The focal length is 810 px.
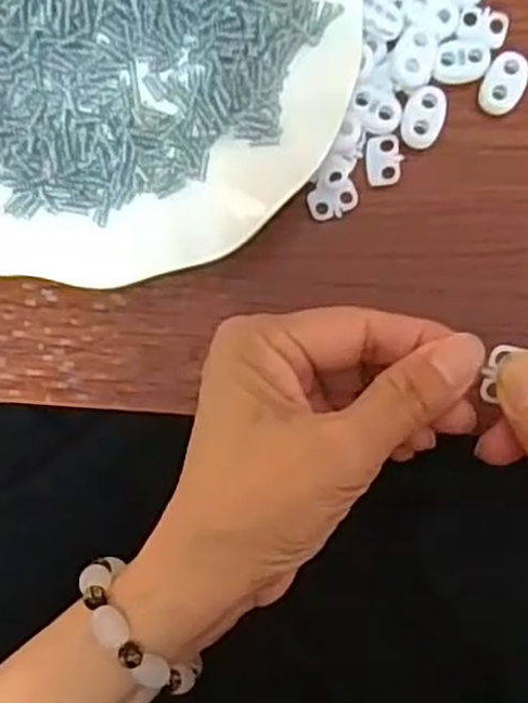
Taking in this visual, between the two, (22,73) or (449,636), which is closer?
(22,73)

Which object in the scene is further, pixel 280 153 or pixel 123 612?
pixel 280 153

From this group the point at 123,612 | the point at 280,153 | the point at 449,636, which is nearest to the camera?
the point at 123,612

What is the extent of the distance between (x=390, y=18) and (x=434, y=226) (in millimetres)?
78

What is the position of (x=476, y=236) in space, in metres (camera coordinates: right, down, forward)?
(0.081, -0.041, 0.338)

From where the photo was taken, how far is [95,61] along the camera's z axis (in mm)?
335

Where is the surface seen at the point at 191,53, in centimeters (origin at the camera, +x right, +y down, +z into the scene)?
(-2.9, -10.9, 33.6)

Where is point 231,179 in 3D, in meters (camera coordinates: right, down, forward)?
(-0.013, -0.062, 0.323)

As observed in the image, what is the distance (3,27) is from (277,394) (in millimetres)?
188

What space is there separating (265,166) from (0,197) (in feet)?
0.329

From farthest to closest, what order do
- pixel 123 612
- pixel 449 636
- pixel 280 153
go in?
pixel 449 636 > pixel 280 153 > pixel 123 612

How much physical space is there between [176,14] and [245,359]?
15.2 cm

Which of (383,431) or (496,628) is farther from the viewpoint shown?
(496,628)

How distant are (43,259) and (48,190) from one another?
29 mm

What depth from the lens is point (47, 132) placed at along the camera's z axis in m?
0.328

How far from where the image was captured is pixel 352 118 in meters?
0.335

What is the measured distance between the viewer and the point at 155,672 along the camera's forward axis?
0.244 meters

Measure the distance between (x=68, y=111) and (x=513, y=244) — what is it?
7.04 inches

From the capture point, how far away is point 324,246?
336 mm

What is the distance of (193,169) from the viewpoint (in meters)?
0.328

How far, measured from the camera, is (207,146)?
0.330 m

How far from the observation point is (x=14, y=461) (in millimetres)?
447

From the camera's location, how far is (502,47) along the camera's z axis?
34.4 centimetres
